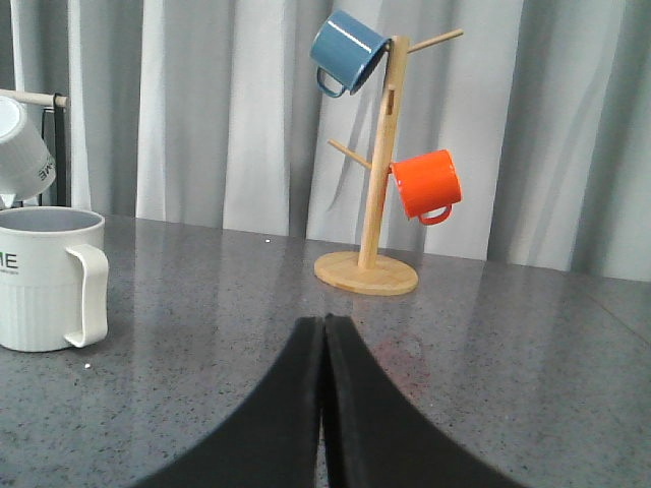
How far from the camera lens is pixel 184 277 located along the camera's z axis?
57.1 cm

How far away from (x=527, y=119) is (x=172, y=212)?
0.556m

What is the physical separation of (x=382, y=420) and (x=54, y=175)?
65.6cm

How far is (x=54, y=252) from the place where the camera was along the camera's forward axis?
0.364 meters

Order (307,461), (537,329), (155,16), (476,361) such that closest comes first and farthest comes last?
(307,461)
(476,361)
(537,329)
(155,16)

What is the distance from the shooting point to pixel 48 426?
30.9 centimetres

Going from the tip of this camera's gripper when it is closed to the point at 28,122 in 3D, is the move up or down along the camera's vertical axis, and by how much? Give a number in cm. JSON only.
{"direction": "up", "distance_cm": 15.5}

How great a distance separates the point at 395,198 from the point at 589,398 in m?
0.413

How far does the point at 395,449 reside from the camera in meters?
0.064

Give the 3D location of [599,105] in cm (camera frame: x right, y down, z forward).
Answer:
(38.5, -17.6, 70.1)

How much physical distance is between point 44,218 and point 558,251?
2.250 feet

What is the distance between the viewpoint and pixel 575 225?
76.2cm

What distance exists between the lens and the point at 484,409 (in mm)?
378

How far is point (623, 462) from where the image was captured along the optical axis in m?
0.336

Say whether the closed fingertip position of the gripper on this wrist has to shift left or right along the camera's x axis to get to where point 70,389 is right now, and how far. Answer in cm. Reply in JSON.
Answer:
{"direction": "left", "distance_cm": 17.5}

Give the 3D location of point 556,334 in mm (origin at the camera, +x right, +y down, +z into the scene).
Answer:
(246, 108, 530)

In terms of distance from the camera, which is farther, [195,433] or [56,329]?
[56,329]

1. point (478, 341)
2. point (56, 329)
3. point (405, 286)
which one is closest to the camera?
point (56, 329)

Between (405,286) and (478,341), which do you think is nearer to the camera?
(478,341)

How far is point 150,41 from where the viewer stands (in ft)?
2.349

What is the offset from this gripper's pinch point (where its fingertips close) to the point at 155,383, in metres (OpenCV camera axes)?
(-0.124, 0.078, 0.248)

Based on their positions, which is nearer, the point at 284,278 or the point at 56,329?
the point at 56,329

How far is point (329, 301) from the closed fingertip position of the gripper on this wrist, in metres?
0.433

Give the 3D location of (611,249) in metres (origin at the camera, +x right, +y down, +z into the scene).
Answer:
(0.440, 0.027, 0.767)

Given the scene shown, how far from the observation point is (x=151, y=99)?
0.740 meters

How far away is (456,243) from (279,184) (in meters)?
0.285

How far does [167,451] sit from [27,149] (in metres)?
0.421
